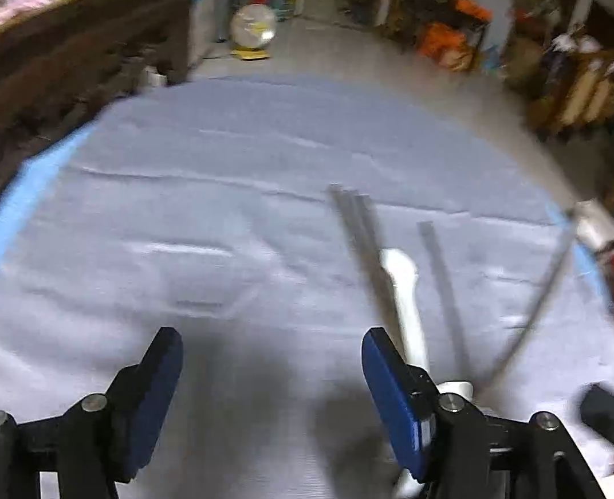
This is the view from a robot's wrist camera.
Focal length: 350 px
(1) What distance is the spot at <20, 338> from the camera at?
Solution: roughly 0.220 meters
(2) camera to the spot at <211, 159> longer than camera to the spot at <143, 268>? Yes or no?
Solution: yes
(3) the spot at <102, 66> vs the spot at <524, 58>, which is further away
Solution: the spot at <524, 58>
(4) What depth does the camera see the spot at <436, 216> at?
Solution: roughly 0.445 meters
(5) I'd like the distance from the camera to the spot at <64, 212>.
Solution: roughly 0.318 meters
